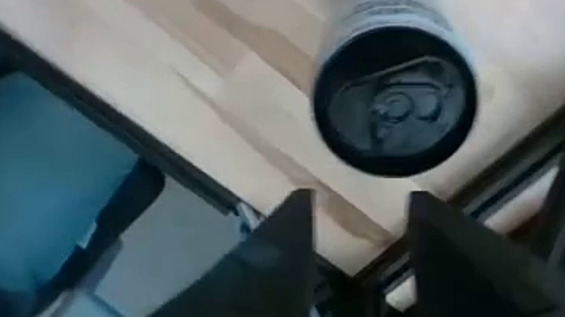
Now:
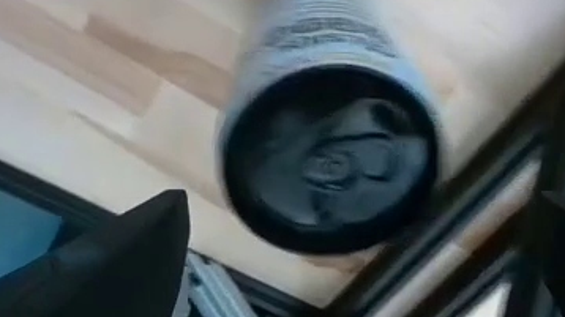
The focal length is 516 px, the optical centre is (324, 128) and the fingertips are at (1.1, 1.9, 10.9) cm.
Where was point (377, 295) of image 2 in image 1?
[400, 270]
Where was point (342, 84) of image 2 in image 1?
[410, 44]
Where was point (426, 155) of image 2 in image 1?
[465, 107]
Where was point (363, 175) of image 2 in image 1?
[414, 115]
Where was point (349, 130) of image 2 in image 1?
[410, 78]
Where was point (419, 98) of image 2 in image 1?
[466, 60]
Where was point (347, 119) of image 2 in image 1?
[410, 69]
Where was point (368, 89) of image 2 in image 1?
[428, 49]
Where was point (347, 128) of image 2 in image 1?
[409, 77]
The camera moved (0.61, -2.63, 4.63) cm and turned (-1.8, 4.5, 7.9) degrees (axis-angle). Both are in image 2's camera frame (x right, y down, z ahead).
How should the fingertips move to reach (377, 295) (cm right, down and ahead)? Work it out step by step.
Same point in image 1: (400, 270)
Lens distortion: small
With the camera's turn undone = (400, 270) rotated by (1.8, -4.5, -7.9) degrees = (376, 243)
Shift in y = 243 − 295 = -52 px
Pixels from centre = 243 − 128 = 115 px
Depth = (focal length × move down − pixels from centre × move ahead) / shift = (516 × (-2.63) − 115 × 4.63) / (-52) = (-1357.08 − 532.45) / (-52) = -1889.53 / (-52) = 36.3 cm
Right of the camera = (x − centre x) × depth / focal length = (377 − 324) × 36.3 / 516 = 3.7 cm
Down from the camera = (y − centre y) × depth / focal length = (295 − 128) × 36.3 / 516 = 11.7 cm
From the fingertips = (right, down, depth) − fingertips = (3.7, 11.7, 36.3) − (1.1, 1.9, 10.9) = (2.6, 9.8, 25.4) cm
Would the fingertips close on that exact spot? no
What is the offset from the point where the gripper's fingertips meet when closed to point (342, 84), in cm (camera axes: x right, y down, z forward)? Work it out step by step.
Same point in image 1: (410, 44)
Lens distortion: small
With the camera's turn undone = (410, 44) rotated by (1.8, -4.5, -7.9) degrees = (356, 20)
Shift in y = 20 − 84 = -64 px
Pixels from centre = 20 − 128 = -108 px
Depth = (focal length × move down − pixels from centre × move ahead) / shift = (516 × (-2.63) − (-108) × 4.63) / (-64) = (-1357.08 − (-500.04)) / (-64) = -857.04 / (-64) = 13.4 cm
Right of the camera = (x − centre x) × depth / focal length = (342 − 324) × 13.4 / 516 = 0.5 cm
Down from the camera = (y − centre y) × depth / focal length = (84 − 128) × 13.4 / 516 = -1.1 cm
From the fingertips = (right, down, depth) − fingertips = (0.5, -1.1, 13.4) − (1.1, 1.9, 10.9) = (-0.6, -3.0, 2.5) cm
Would the fingertips close on that exact spot? no
